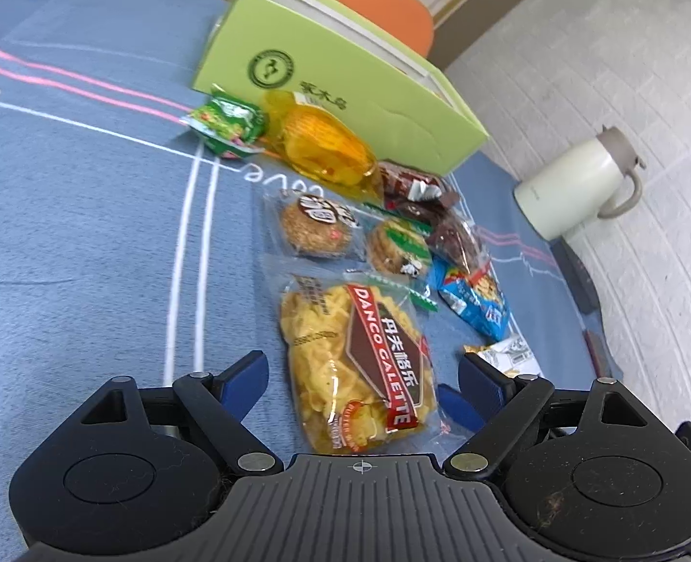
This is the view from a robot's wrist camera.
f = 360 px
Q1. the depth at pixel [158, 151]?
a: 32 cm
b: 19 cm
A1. b: 19 cm

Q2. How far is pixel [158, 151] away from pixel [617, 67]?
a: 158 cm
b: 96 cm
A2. b: 96 cm

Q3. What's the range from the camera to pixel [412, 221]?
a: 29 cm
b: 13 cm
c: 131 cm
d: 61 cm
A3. a: 29 cm

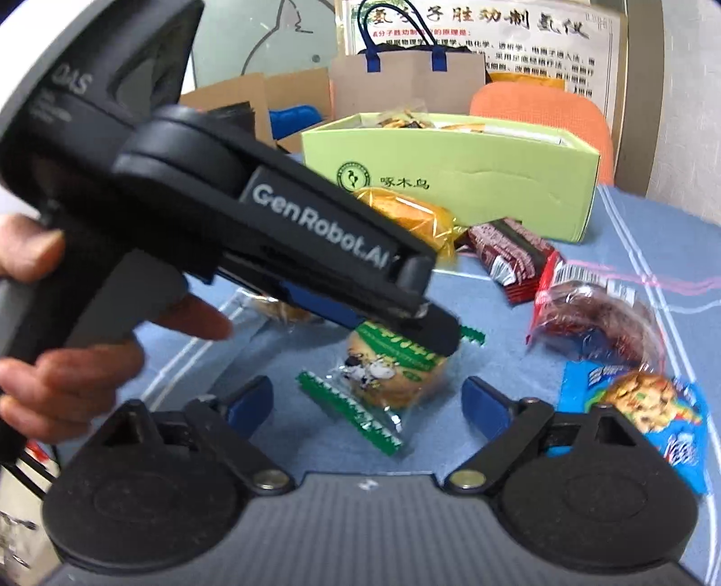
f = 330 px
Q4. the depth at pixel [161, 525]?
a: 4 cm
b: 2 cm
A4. a: 4 cm

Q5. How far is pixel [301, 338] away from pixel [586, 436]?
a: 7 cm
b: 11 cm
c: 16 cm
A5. c: 16 cm

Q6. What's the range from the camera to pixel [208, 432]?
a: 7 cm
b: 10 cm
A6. a: 7 cm

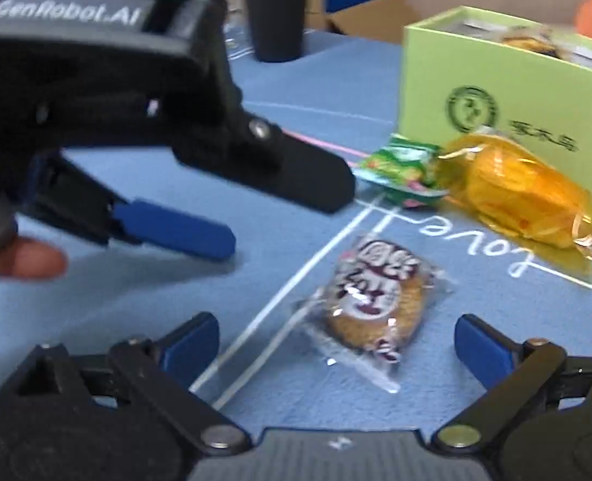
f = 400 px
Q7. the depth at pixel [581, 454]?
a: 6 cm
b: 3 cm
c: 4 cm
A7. c: 4 cm

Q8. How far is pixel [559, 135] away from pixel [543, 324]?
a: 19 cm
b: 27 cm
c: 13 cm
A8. c: 13 cm

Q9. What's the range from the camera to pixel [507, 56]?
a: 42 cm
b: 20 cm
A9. b: 20 cm

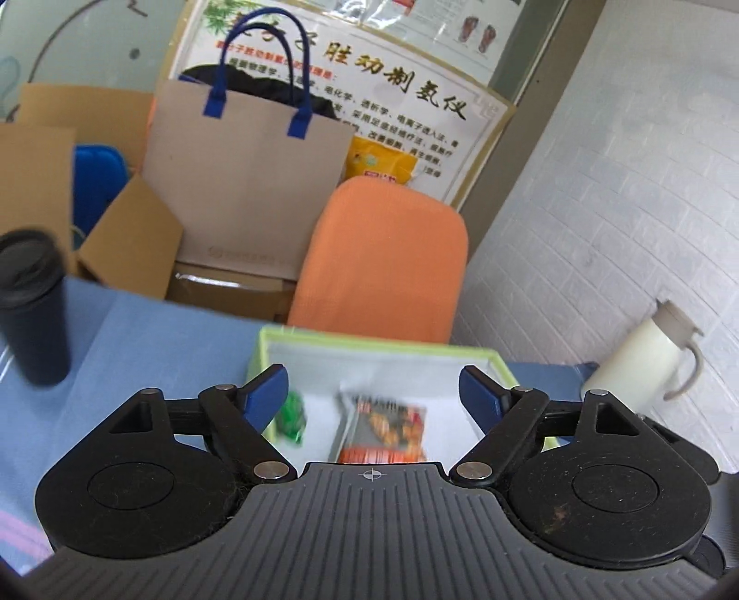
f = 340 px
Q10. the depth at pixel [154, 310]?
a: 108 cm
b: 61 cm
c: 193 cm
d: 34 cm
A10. d: 34 cm

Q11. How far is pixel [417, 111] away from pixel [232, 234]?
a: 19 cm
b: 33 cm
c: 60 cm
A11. c: 60 cm

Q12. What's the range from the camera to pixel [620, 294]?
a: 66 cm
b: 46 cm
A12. a: 66 cm

